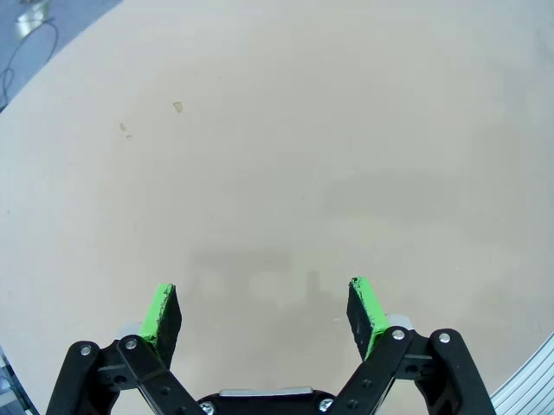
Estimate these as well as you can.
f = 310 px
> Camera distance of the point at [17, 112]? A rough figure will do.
~29 centimeters
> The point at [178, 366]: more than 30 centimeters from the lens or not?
no
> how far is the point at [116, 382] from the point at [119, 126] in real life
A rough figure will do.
~25 centimeters
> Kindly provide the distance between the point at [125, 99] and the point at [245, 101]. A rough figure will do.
~12 centimeters
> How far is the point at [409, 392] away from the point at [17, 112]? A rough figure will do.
~54 centimeters
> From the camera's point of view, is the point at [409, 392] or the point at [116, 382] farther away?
the point at [409, 392]
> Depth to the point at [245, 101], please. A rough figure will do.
~26 centimeters
